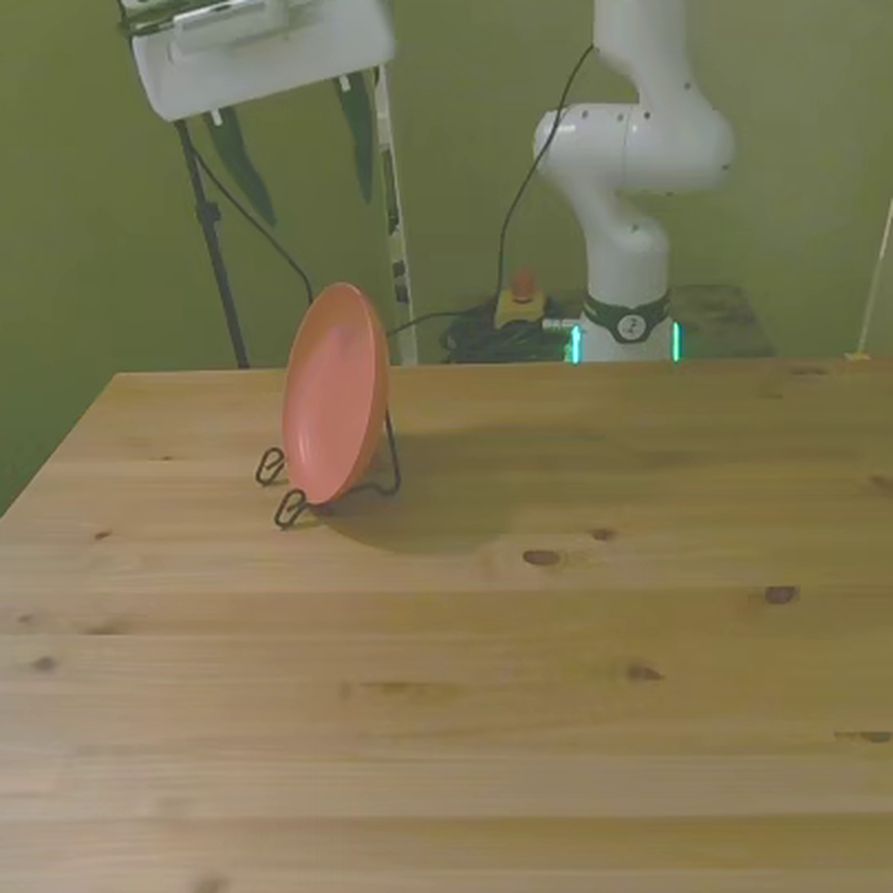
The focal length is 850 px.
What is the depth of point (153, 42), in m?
0.652
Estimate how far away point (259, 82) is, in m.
0.663
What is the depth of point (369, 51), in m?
0.649
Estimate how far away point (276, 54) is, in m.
0.653
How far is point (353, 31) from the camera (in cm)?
64.3
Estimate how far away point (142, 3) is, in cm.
62.9
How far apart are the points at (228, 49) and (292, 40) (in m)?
0.051
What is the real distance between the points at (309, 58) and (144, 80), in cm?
13.2
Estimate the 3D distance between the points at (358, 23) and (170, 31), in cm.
14.6
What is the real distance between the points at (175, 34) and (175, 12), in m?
0.022
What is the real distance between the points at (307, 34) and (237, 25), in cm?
5.5
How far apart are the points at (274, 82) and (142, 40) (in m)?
0.101
